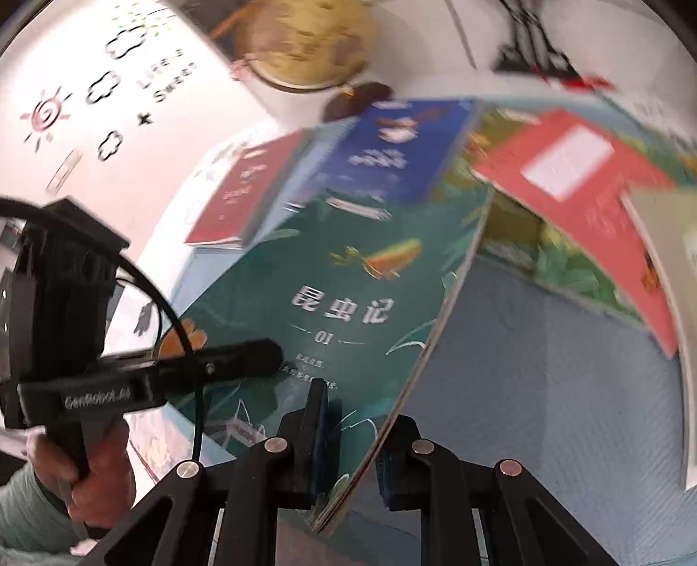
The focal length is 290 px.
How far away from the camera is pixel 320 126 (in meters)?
0.435

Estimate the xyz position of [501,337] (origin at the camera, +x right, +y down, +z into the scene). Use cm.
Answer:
(9.9, 3.3, 16.5)

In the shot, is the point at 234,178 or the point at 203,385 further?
the point at 234,178

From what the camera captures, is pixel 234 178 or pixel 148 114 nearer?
pixel 234 178

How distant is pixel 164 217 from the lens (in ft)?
2.287

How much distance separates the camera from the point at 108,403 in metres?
0.072

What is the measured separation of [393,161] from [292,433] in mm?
276

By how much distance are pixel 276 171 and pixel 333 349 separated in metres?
0.324

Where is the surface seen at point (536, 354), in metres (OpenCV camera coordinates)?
(0.118, 0.041, 0.149)

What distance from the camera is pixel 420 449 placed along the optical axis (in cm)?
7.1

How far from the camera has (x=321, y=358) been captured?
138mm

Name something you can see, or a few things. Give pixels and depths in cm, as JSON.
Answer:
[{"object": "leafy green-and-yellow book", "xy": [561, 265], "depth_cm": 15.8}]

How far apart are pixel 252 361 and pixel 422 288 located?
91 millimetres

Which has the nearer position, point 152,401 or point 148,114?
point 152,401

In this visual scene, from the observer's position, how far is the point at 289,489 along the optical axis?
0.194ft

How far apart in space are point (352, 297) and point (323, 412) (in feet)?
0.252

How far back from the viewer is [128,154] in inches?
43.41

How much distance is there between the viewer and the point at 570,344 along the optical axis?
5.49 inches
